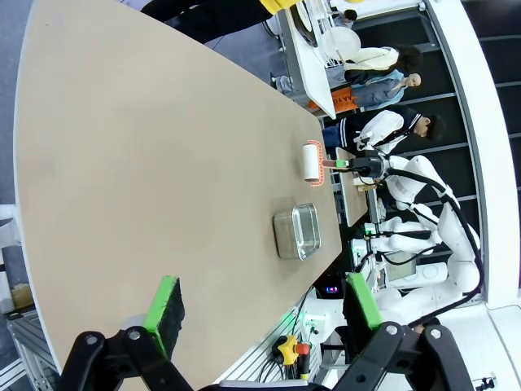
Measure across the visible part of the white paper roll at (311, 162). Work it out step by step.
Physical size ≈ 10.5 cm
Endpoints: (311, 144), (311, 181)
Size in pixels = 181 − 144 = 37 px
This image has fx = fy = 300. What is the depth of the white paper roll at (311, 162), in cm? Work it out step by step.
Distance from the camera = focal length × physical size ÷ size in pixels = 300 × 10.5 ÷ 37 = 85.1 cm
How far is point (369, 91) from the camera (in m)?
3.30
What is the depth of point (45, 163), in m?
0.24
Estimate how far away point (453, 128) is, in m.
4.10
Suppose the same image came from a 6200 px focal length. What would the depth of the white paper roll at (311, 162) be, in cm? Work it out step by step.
Distance from the camera = focal length × physical size ÷ size in pixels = 6200 × 10.5 ÷ 37 = 1759.5 cm
